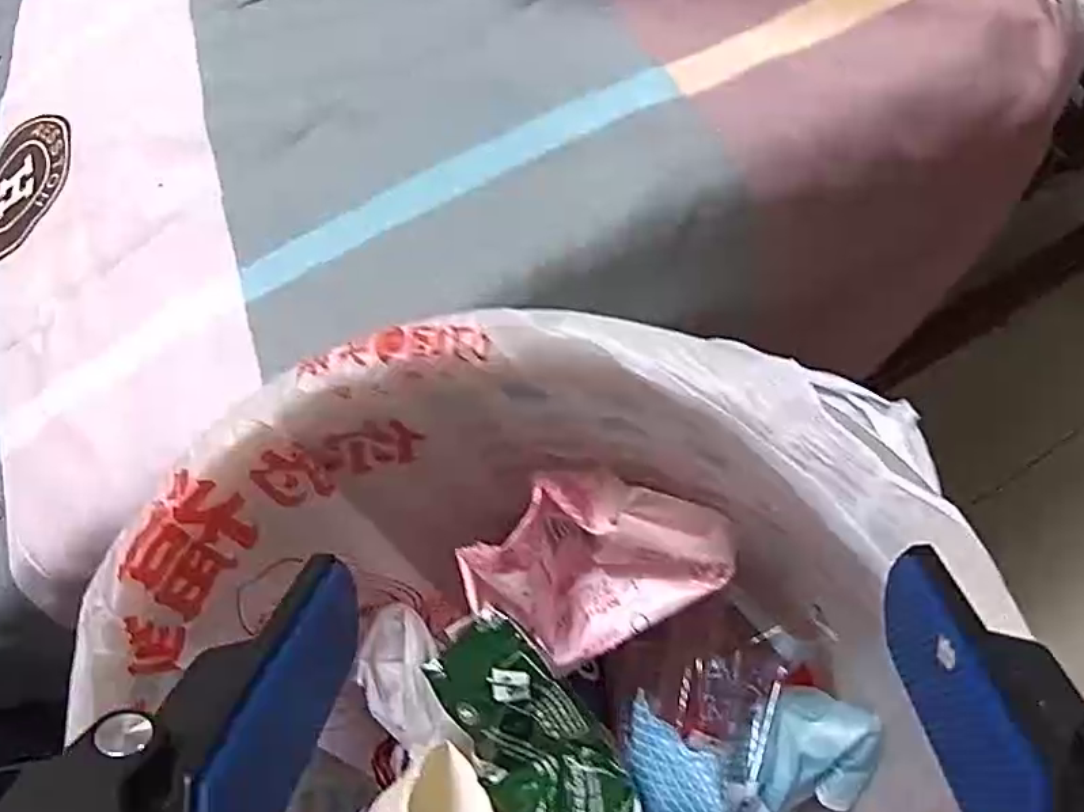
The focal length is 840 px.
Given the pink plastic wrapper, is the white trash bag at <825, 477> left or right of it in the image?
right
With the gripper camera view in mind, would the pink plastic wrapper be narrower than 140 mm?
yes
